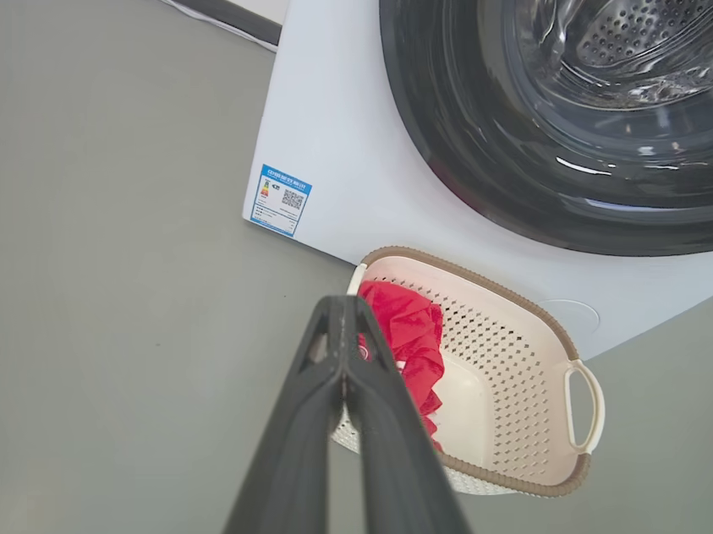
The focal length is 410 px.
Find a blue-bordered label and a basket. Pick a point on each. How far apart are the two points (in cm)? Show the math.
Blue-bordered label: pixel (282, 193), depth ≈ 57.5 cm
Basket: pixel (504, 420), depth ≈ 56.0 cm
Offset across the image ≈ 43.6 cm
Depth offset = 57.5 − 56.0 = 1.5 cm
Distance = √(offset across the image² + depth offset²) = √(43.6² + 1.5²) = 43.6 cm
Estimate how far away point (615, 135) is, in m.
0.428
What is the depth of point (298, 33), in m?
0.406
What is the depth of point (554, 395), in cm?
50.7
